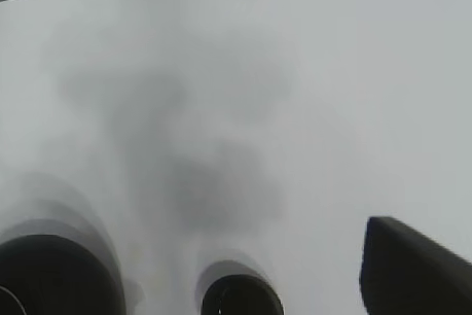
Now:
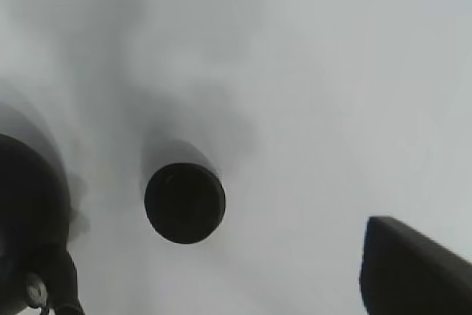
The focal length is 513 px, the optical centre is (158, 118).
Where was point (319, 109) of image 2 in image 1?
hidden
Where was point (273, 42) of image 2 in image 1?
[329, 155]
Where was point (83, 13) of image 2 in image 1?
[143, 122]
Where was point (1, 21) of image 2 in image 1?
[66, 126]
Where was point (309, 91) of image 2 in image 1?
[368, 204]
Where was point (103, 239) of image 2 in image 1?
out of view
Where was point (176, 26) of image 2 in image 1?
[232, 136]
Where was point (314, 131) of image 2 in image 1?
hidden
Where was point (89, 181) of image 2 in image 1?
[144, 287]
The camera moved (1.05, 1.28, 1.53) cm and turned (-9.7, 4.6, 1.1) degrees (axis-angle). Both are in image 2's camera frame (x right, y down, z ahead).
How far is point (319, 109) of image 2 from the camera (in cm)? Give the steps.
Match in image 1: hidden, so can't triangulate
Depth ≈ 31.6 cm
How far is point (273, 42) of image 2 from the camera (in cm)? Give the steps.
Match in image 1: (329, 155)
Lens distortion: small
With the camera's turn undone = (329, 155) rotated by (9.7, -4.6, -1.1) degrees = (284, 65)
Shift in y = 65 - 42 = 23 px
Pixels from centre = 65 - 118 = -53 px
Depth = (focal length · move down - pixels from centre · move ahead) / shift = (513 · 1.28 - (-53) · 1.53) / 23 = (656.64 - (-81.09)) / 23 = 737.73 / 23 = 32.1 cm
